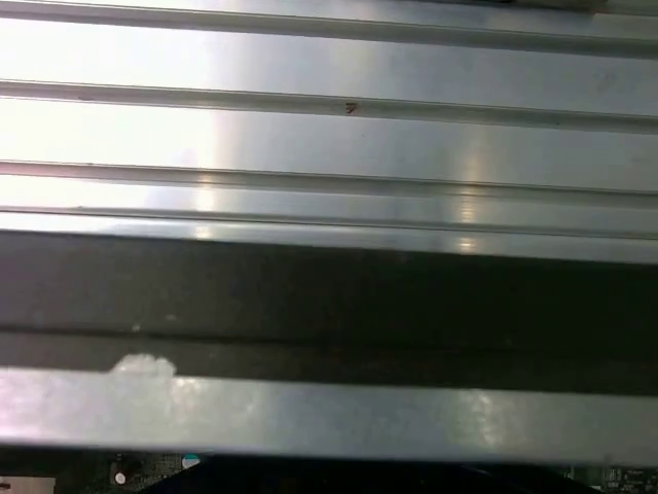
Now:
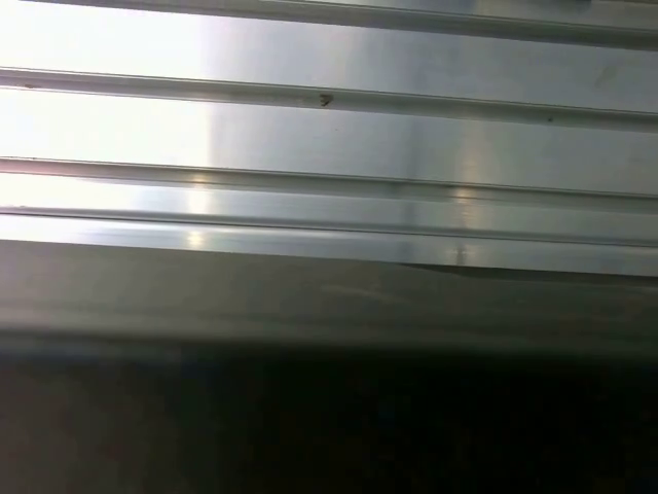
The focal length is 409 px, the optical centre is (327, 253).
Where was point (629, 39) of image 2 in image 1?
[630, 49]
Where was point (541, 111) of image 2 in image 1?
[549, 116]
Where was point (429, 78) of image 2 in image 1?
[445, 87]
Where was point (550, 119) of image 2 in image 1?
[557, 124]
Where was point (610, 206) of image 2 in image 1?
[613, 203]
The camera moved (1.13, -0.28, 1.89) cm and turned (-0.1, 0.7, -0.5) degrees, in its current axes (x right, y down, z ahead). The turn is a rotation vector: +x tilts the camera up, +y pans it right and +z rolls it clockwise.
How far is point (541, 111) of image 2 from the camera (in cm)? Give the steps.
In image 1: (549, 116)
Lens distortion: small
With the camera's turn undone = (549, 116) rotated by (0.1, -0.7, 0.5) degrees = (544, 118)
Disparity in y = 118 - 111 = 7 px, too small to triangulate
Depth by eye ≈ 19.9 cm
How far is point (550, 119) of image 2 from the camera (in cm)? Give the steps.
In image 1: (557, 124)
Lens distortion: small
With the camera's turn undone = (557, 124) rotated by (0.1, -0.7, 0.5) degrees = (552, 126)
Disparity in y = 126 - 119 = 7 px, too small to triangulate
Depth by eye ≈ 20.0 cm
